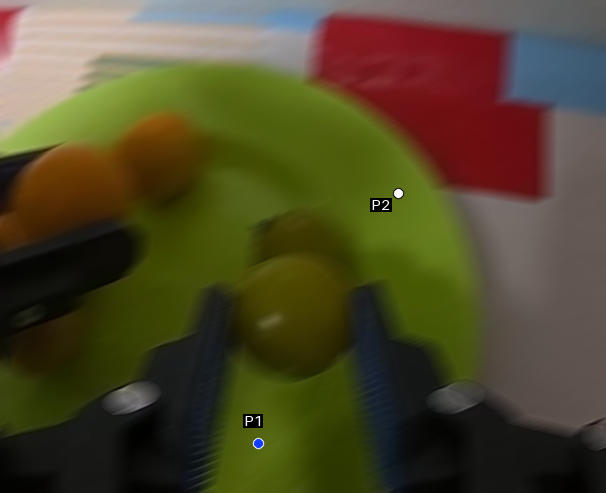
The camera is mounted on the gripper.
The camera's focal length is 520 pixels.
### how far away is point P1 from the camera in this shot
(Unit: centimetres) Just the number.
14.8

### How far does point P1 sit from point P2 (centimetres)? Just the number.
9.1

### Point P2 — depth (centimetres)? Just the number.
17.0

